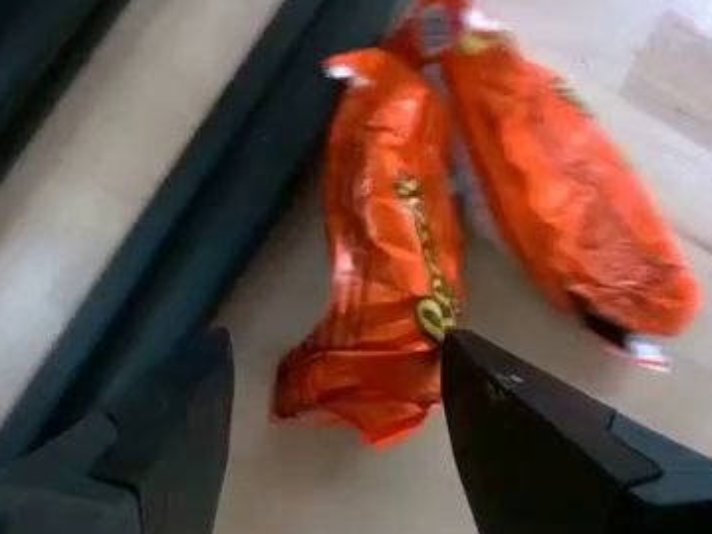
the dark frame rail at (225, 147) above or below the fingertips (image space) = Above.
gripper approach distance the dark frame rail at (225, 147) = 4 cm.
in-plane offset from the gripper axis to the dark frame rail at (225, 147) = Left by 2 cm, then up by 3 cm.
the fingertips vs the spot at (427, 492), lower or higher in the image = Higher.
